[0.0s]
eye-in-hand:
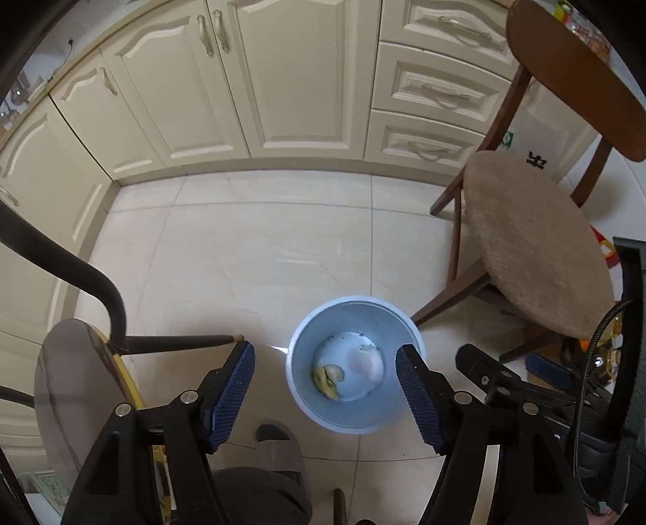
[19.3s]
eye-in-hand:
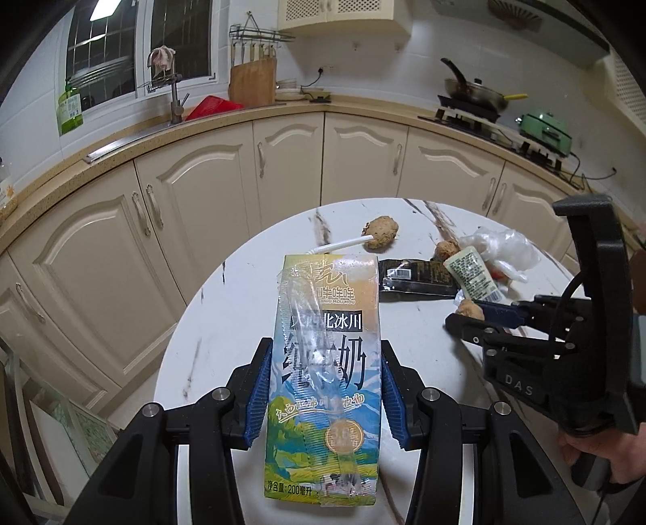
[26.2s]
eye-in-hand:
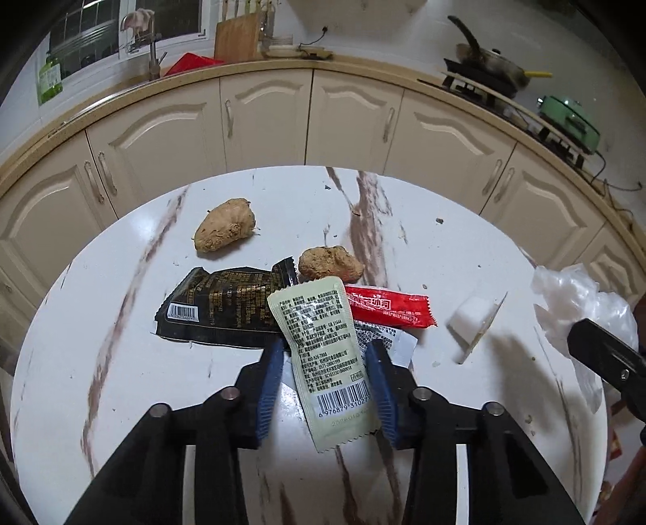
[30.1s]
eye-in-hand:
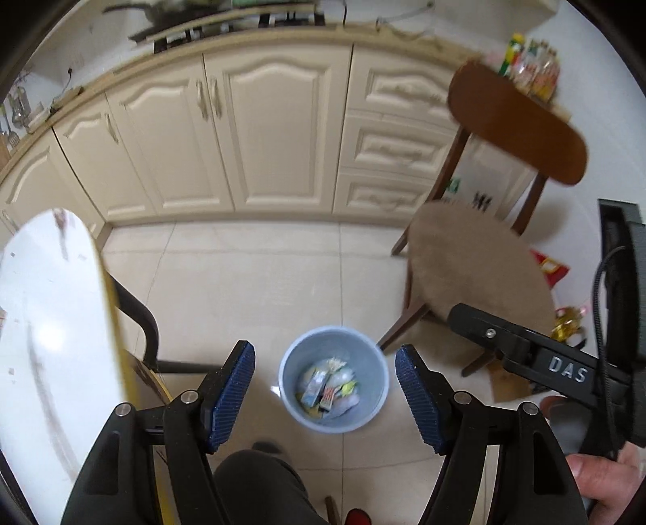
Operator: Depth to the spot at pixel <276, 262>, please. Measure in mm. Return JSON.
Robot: {"value_mm": 994}
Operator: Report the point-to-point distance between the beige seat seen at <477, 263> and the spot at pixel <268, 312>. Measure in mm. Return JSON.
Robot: {"value_mm": 684}
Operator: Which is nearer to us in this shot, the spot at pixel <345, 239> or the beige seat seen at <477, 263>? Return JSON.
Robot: {"value": "beige seat seen at <477, 263>"}
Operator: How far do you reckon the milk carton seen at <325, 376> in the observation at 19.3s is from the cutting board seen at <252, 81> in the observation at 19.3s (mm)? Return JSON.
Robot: {"value_mm": 1225}
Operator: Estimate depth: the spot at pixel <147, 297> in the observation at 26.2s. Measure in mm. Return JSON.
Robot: {"value_mm": 144}
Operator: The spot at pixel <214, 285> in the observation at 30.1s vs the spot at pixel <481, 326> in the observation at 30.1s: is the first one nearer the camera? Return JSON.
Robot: {"value": false}
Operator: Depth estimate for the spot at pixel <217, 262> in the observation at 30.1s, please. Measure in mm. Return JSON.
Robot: {"value_mm": 977}
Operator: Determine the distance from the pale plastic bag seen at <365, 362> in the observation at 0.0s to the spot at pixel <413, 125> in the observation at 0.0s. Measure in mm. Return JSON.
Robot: {"value_mm": 707}
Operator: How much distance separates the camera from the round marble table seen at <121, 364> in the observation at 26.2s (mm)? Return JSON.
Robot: {"value_mm": 114}
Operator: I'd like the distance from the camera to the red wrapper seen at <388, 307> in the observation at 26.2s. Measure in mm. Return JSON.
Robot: {"value_mm": 136}
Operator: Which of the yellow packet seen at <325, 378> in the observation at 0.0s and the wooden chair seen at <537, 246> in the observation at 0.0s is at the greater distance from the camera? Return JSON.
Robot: {"value": "yellow packet"}
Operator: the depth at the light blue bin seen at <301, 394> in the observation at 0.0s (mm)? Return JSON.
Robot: {"value_mm": 431}
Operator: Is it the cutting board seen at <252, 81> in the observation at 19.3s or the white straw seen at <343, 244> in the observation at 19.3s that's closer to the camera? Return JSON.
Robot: {"value": "white straw"}
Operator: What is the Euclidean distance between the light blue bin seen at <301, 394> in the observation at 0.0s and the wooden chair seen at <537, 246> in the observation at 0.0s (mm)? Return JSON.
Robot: {"value_mm": 498}
